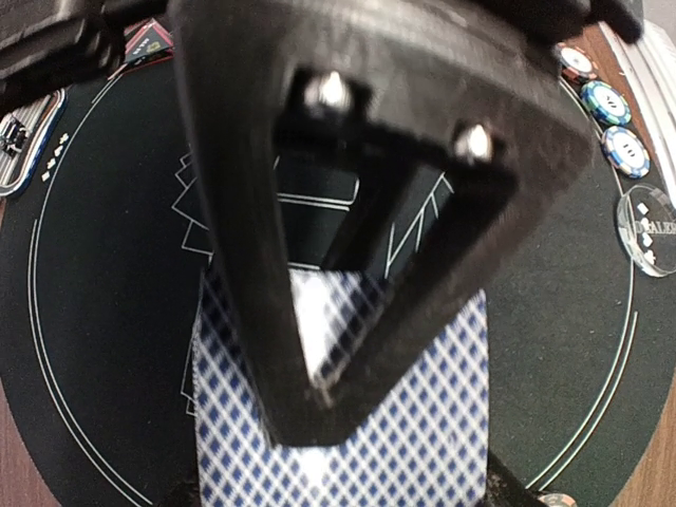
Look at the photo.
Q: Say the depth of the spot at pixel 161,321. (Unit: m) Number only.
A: 0.159
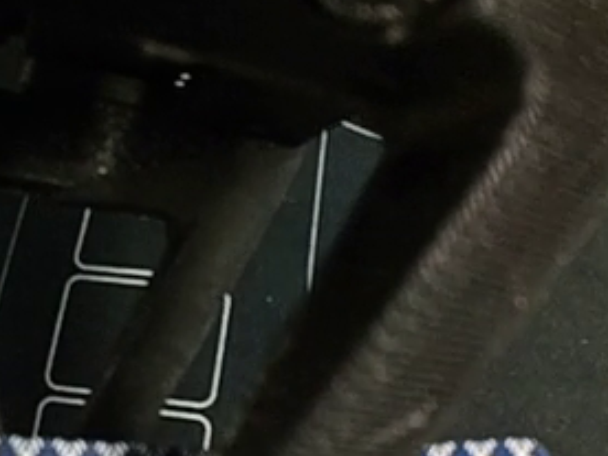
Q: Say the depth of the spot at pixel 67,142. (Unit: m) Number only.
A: 0.107
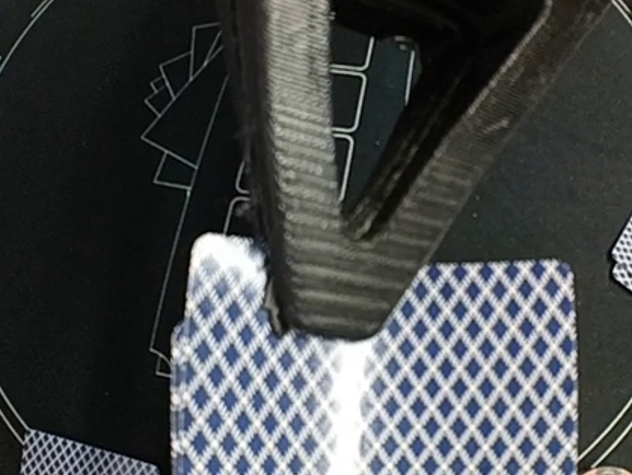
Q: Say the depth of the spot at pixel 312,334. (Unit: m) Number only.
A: 0.071
